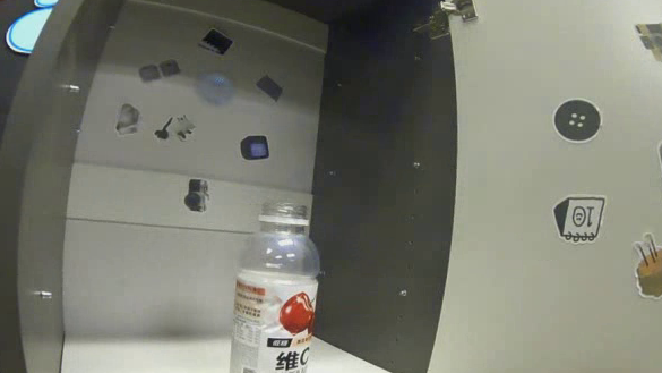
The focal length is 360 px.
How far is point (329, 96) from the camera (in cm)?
52.2
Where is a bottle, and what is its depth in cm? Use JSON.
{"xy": [274, 307], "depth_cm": 23.6}
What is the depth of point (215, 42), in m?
0.450
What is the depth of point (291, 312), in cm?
23.8
